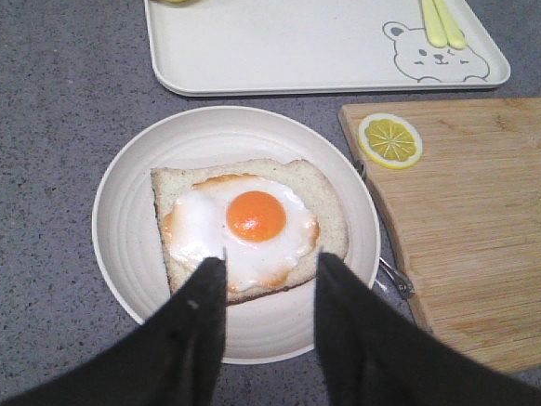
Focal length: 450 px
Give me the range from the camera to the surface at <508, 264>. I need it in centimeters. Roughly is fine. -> 35 centimeters
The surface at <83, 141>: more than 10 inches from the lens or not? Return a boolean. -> True
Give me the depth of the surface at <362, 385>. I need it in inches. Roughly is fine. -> 3 inches
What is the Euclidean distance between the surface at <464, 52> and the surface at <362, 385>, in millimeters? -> 508 millimeters
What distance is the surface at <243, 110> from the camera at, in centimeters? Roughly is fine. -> 36 centimeters
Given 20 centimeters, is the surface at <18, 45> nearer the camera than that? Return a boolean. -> False
